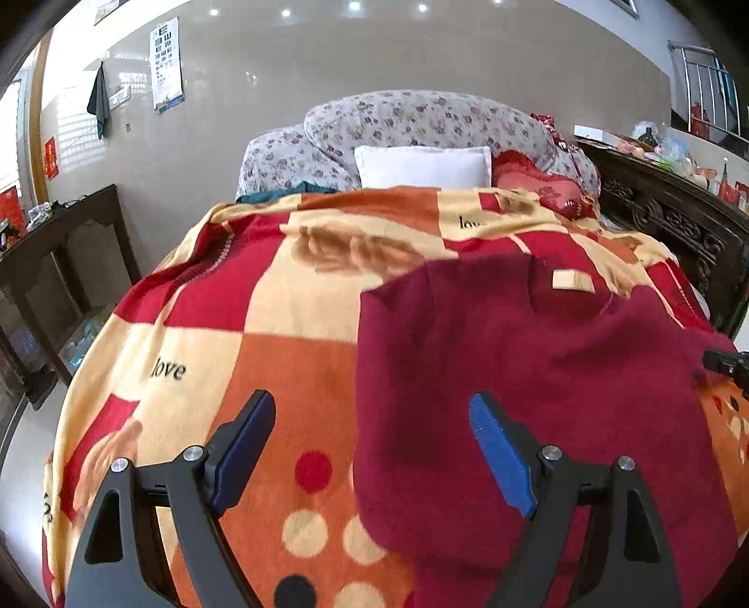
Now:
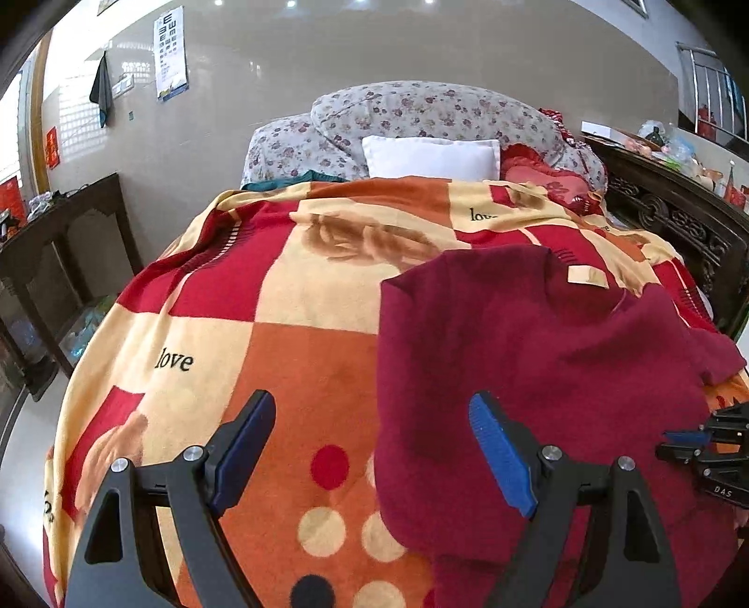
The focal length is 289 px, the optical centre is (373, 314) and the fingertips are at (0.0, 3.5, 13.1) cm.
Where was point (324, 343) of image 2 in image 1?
[310, 352]
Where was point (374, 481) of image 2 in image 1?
[353, 485]
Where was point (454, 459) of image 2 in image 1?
[436, 463]
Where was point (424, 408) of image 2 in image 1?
[405, 414]
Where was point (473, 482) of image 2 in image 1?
[454, 486]
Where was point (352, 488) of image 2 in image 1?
[334, 492]
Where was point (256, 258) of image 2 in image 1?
[247, 270]
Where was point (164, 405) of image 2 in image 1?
[158, 412]
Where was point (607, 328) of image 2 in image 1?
[595, 331]
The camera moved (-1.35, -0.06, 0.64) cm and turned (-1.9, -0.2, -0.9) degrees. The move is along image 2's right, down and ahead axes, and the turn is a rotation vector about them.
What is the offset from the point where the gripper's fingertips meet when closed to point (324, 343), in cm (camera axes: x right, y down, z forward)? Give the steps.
In image 1: (310, 352)
Lens distortion: too large to triangulate
Estimated depth ≈ 24.6 cm
Right of the camera = (x − centre x) × depth ÷ focal length = (324 − 373) × 24.6 ÷ 289 = -4.2 cm
Down from the camera = (y − centre y) × depth ÷ focal length = (343 − 314) × 24.6 ÷ 289 = 2.5 cm
Offset = (right, down, depth) − fingertips = (-4.2, 2.5, 24.6) − (0.0, 3.5, 13.1) = (-4.2, -1.0, 11.5) cm
Would closing now pinch that exact spot? no
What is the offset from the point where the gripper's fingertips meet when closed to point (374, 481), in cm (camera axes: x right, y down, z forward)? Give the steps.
In image 1: (353, 485)
Lens distortion: too large to triangulate
Estimated depth ≈ 17.4 cm
Right of the camera ≈ 0.1 cm
Down from the camera ≈ 11.4 cm
Offset = (right, down, depth) − fingertips = (0.1, 11.4, 17.4) − (0.0, 3.5, 13.1) = (0.1, 7.9, 4.3) cm
Would closing now pinch that exact spot? no
